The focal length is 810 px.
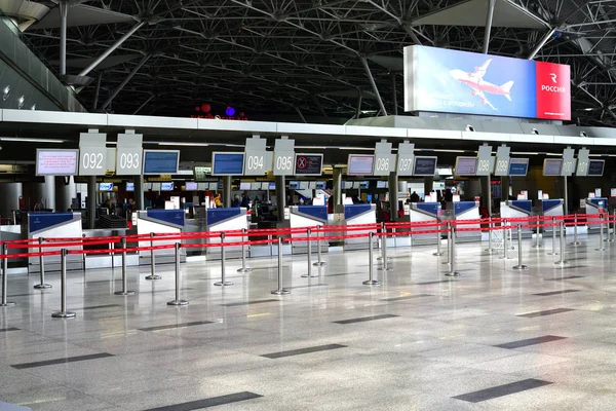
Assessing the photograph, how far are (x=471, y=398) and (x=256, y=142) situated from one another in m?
18.5

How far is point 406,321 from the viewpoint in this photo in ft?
35.1

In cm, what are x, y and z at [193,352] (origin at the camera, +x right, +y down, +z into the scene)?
(-123, 158, 866)

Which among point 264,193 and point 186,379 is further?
point 264,193

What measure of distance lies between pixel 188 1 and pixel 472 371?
1416 inches

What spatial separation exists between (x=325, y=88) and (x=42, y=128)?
56079 mm

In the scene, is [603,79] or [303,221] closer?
[303,221]

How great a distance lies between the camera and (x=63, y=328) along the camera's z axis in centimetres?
1069

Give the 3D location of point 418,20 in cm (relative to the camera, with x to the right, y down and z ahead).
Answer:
(570, -957, 4172)

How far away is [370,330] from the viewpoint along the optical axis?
10008 mm

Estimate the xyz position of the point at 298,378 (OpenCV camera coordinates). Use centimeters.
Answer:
(-9, 156, 727)

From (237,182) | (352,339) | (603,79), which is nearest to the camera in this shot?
(352,339)

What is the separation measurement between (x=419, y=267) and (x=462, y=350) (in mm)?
10689

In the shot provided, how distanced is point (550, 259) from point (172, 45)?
1472 inches

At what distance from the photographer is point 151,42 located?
52.6 m

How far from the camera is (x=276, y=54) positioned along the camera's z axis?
5781 centimetres

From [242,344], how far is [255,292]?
5.47 metres

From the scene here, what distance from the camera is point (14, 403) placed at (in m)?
6.43

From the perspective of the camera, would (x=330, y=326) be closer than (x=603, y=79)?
Yes

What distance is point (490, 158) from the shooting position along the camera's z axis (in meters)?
30.7

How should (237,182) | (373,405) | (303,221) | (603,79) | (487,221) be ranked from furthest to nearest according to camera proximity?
(603,79), (237,182), (303,221), (487,221), (373,405)

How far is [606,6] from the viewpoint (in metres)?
45.1

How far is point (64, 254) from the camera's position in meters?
12.2
